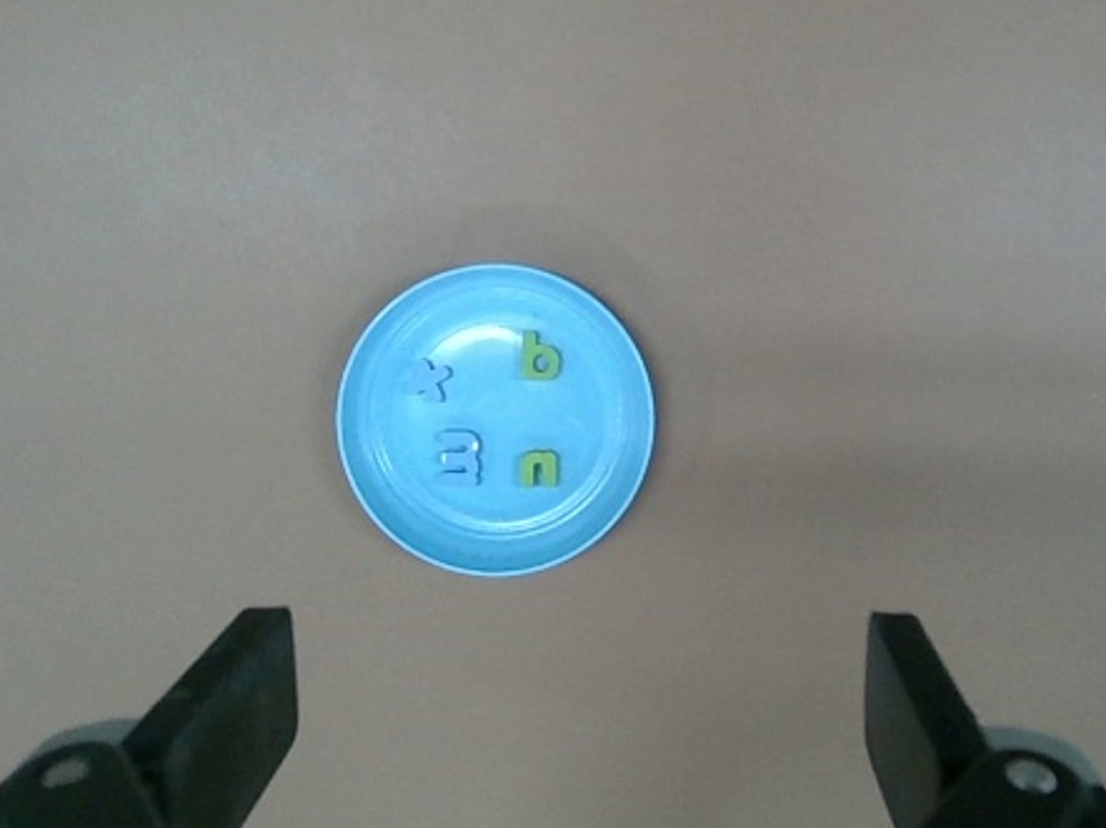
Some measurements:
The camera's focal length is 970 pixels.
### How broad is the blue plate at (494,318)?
0.202 metres

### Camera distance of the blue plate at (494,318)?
0.628 metres

